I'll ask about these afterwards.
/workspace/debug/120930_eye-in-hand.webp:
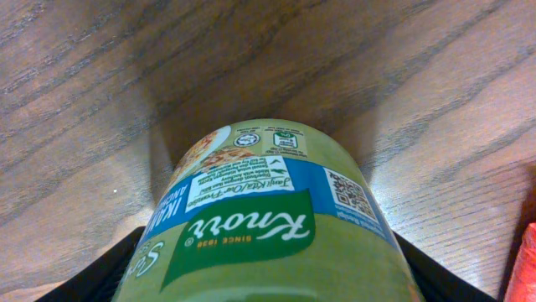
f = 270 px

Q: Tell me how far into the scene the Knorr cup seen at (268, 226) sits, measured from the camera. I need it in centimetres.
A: That's 5.3 cm.
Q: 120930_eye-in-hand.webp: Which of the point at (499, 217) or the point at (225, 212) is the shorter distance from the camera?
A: The point at (225, 212) is in front.
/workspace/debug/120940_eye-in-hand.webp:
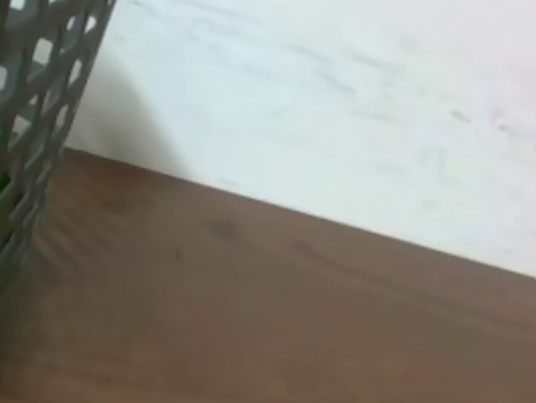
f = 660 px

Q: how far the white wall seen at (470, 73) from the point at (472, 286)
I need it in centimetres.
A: Somewhere around 19.1 cm.
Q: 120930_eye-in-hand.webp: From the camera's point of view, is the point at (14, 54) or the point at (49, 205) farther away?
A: The point at (49, 205) is deeper.
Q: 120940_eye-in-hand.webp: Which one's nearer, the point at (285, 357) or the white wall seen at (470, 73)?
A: Going with the point at (285, 357).
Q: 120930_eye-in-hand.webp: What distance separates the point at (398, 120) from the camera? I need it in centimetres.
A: About 8.6 cm.
